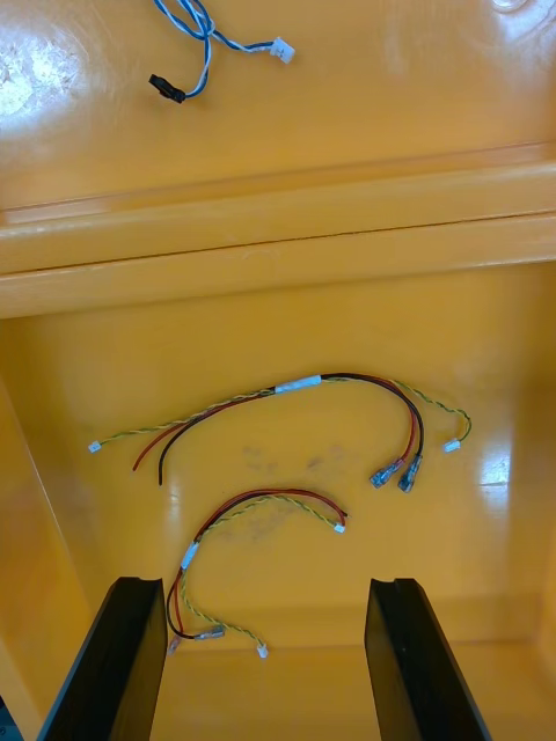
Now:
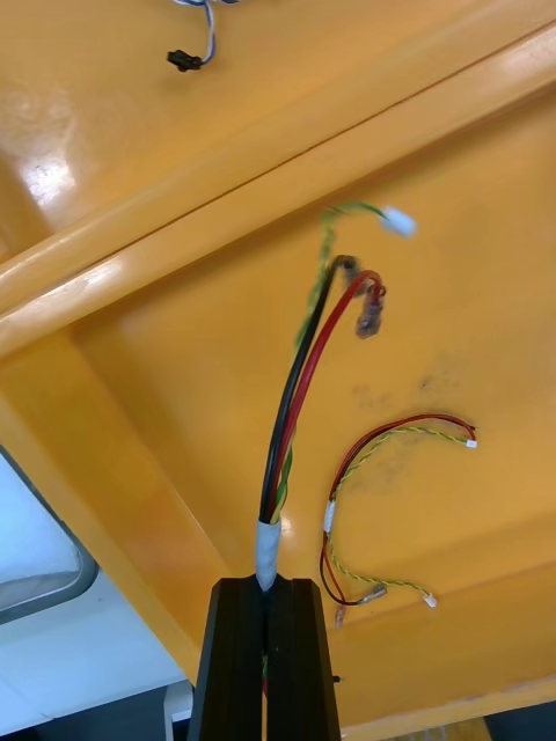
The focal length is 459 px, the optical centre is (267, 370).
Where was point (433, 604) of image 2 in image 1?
[264, 655]
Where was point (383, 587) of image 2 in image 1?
[222, 629]
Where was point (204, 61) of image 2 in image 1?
[189, 95]
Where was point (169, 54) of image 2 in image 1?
[152, 77]
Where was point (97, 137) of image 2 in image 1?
[57, 124]
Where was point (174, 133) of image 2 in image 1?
[139, 151]
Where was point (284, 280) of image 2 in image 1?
[208, 329]
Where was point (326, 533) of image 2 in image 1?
[182, 569]
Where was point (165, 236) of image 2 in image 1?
[81, 275]
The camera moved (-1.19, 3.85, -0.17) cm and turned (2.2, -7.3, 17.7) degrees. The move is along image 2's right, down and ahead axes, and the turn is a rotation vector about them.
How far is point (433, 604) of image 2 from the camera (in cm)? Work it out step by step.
Same point in image 1: (264, 655)
Lens distortion: small
Without the rotation = (264, 655) rotated by (-2.2, 7.3, -17.7) degrees = (416, 663)
Parallax in y = 663 − 604 = 59 px
Pixels from centre = 663 − 370 = 293 px
Depth = (focal length × move down − pixels from centre × move ahead) / parallax = (459 × 3.85 − 293 × (-0.17)) / 59 = (1767.15 − (-49.81)) / 59 = 1816.96 / 59 = 30.8 cm
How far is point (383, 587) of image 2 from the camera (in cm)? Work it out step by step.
Same point in image 1: (222, 629)
Lens distortion: small
Without the rotation = (222, 629) rotated by (-2.2, 7.3, -17.7) degrees = (365, 647)
Parallax in y = 647 − 587 = 60 px
Pixels from centre = 647 − 370 = 277 px
Depth = (focal length × move down − pixels from centre × move ahead) / parallax = (459 × 3.85 − 277 × (-0.17)) / 60 = (1767.15 − (-47.09)) / 60 = 1814.24 / 60 = 30.2 cm
